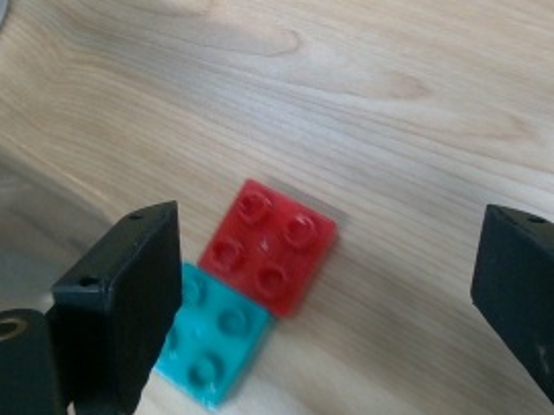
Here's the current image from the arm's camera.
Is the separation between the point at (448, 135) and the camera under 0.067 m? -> No
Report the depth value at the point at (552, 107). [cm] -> The depth is 14.4 cm.
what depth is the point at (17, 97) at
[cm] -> Roughly 19.1 cm.
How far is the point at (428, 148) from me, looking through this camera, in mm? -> Looks like 149 mm.
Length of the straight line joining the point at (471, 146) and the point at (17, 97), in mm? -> The distance is about 183 mm.
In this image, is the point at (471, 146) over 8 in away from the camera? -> No
